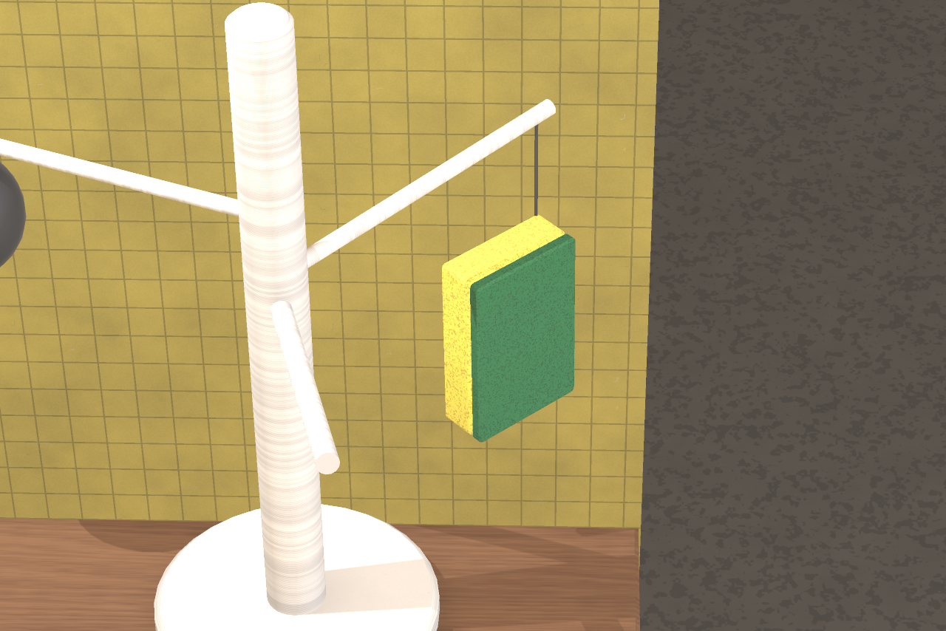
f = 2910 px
real distance the sponge at <508, 327> to pixel <528, 423> ... 0.38 metres.
deeper of pixel <528, 423> and the sponge at <508, 327> ... Pixel <528, 423>.
more distant of pixel <276, 176> / pixel <110, 452> ... Pixel <110, 452>.
camera depth of pixel <533, 271> ... 1.26 metres.
sensor-to-pixel <291, 100> distance ... 1.12 metres.
pixel <667, 532> depth from viewpoint ... 2.58 metres.
